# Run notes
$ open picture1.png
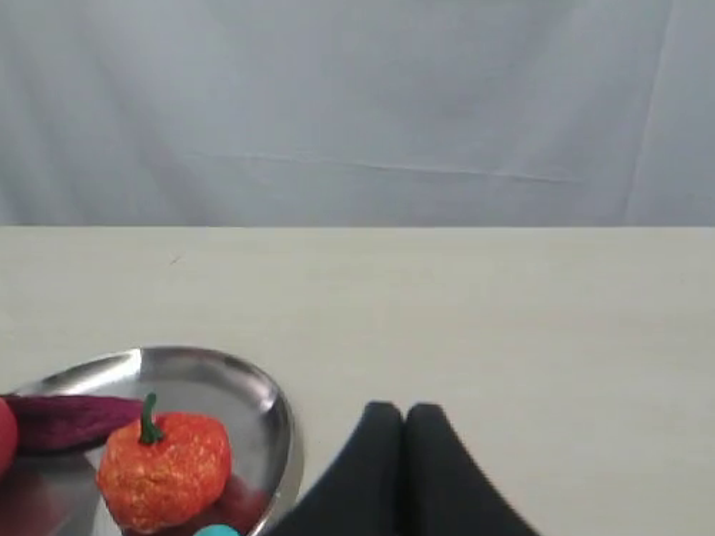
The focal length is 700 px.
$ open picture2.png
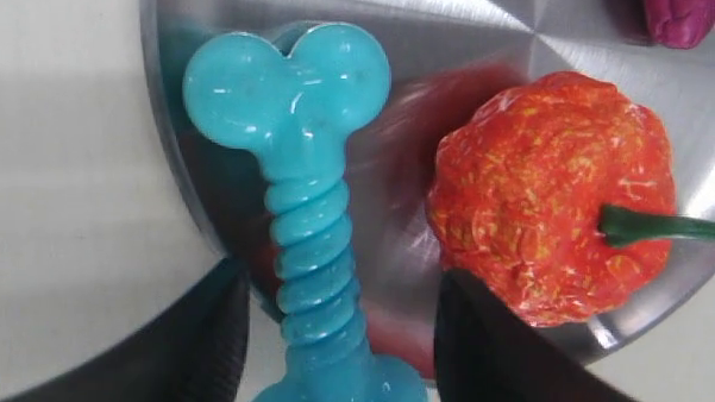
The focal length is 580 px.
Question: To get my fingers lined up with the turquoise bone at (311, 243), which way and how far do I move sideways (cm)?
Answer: 0.7 to the left

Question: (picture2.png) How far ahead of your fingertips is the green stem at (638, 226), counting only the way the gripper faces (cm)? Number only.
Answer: 4.7

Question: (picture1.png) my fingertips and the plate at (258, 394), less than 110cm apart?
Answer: Yes.

